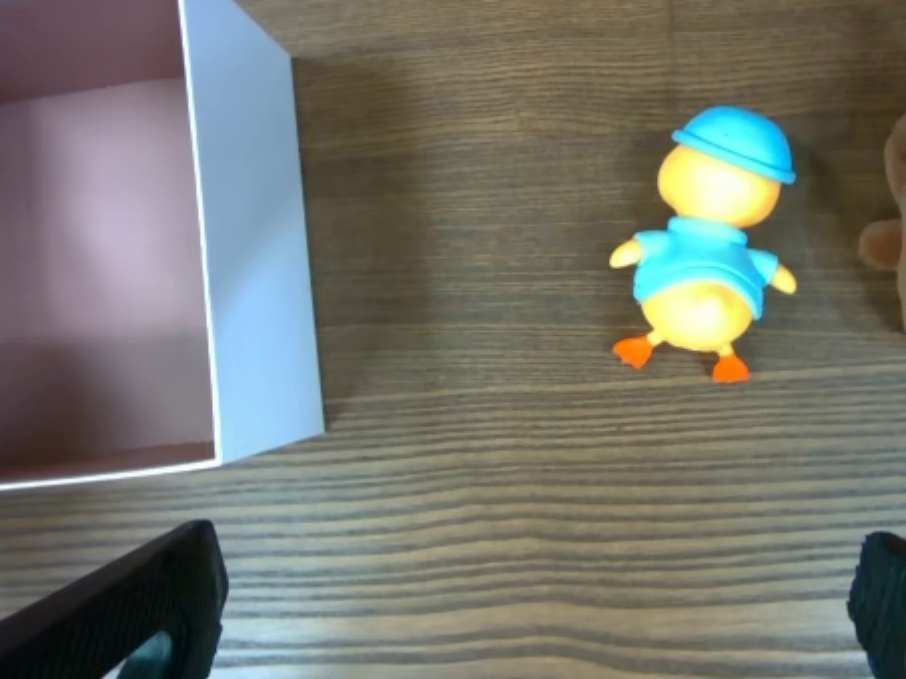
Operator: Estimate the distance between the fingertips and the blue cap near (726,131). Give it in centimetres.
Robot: approximately 21.2 centimeters
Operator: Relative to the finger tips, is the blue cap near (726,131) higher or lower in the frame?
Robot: higher
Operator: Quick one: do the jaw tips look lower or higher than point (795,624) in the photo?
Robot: higher
